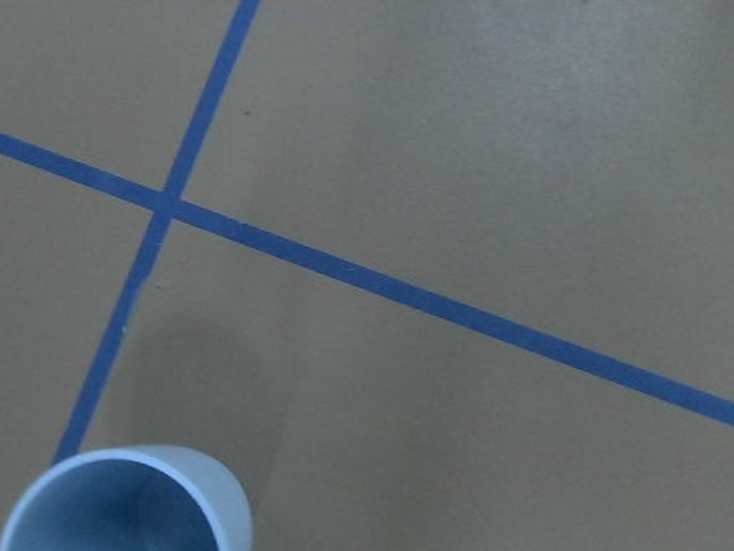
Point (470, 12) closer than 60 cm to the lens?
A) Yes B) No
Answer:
A
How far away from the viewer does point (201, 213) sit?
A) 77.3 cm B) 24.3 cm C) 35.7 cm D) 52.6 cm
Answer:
C
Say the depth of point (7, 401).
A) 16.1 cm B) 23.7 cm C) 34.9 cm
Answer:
C
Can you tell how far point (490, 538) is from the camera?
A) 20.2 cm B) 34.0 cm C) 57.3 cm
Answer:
B
